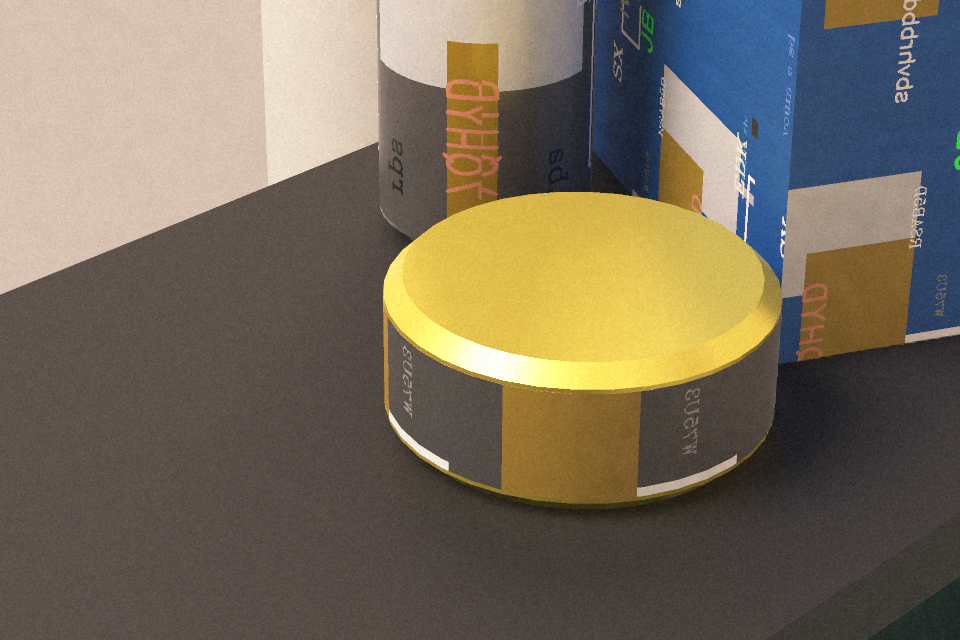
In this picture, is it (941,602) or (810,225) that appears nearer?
(810,225)

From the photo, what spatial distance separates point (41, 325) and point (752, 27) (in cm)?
17.7

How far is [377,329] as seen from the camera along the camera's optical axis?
0.589m

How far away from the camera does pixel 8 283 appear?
326.2cm

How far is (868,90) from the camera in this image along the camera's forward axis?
54.8 centimetres

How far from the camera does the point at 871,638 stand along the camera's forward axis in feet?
2.952

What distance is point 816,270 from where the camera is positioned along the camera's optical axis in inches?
22.28

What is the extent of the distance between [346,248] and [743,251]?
118mm

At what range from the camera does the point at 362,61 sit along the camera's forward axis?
2.645 feet

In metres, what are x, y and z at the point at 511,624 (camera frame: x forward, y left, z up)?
(0.488, -0.006, -0.058)

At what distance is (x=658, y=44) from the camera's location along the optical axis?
24.23 inches

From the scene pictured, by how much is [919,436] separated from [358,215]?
0.536ft

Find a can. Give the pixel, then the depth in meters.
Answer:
(581, 349), 0.511 meters

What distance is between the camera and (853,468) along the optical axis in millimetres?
538

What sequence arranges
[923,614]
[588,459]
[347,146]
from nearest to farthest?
[588,459]
[347,146]
[923,614]

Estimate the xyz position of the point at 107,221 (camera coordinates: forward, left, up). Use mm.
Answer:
(3417, 501, 132)

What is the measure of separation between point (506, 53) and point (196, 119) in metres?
3.151

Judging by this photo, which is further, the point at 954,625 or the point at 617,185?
the point at 954,625
